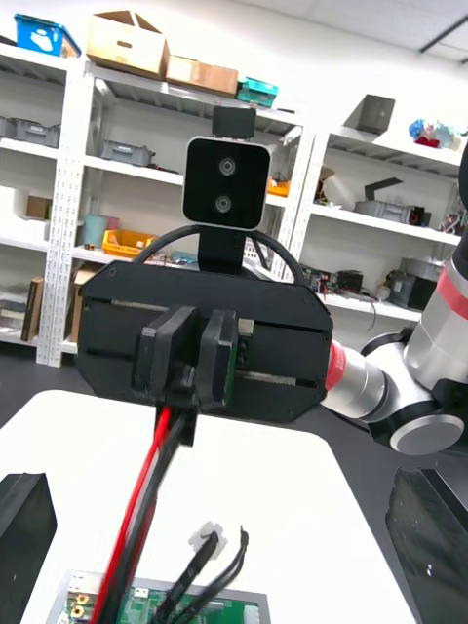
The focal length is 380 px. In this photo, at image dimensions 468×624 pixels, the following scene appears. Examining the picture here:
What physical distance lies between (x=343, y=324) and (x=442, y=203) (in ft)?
3.89

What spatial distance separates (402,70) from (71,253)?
8.396 feet

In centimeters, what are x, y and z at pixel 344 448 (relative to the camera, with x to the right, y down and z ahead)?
(66.1, 80.0, 221.3)

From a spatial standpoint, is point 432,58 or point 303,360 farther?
point 432,58

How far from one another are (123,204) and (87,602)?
2.58 meters

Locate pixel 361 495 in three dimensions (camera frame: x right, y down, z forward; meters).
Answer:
(0.624, 0.888, 1.817)

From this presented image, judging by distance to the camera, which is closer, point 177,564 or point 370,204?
point 177,564

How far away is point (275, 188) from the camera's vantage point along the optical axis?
243.4cm

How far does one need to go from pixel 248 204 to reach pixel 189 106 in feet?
7.81

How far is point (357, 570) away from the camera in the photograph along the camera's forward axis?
599 mm

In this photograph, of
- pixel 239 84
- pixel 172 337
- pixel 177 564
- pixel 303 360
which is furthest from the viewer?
pixel 239 84

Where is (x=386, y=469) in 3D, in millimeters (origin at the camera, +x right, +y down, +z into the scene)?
(849, 868, 2071)

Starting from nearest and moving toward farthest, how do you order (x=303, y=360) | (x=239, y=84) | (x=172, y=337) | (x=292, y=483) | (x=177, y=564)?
(x=172, y=337) → (x=303, y=360) → (x=177, y=564) → (x=292, y=483) → (x=239, y=84)

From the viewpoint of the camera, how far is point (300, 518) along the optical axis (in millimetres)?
688

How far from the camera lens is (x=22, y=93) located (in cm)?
225.6

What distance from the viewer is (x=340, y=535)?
0.67 metres

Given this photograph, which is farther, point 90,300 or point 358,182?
point 358,182

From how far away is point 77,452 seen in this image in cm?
73.6

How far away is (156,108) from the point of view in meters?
2.46

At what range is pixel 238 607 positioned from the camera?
0.36m

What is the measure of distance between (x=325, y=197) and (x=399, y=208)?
1.672 ft

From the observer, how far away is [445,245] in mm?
2914

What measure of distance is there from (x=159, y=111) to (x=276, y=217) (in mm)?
1026
